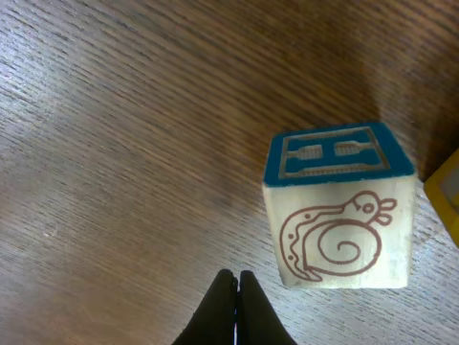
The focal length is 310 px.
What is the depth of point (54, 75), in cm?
9.4
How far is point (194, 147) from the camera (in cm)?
9.7
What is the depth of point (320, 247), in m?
0.07
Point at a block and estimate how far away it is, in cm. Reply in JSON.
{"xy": [339, 177], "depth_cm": 6.0}
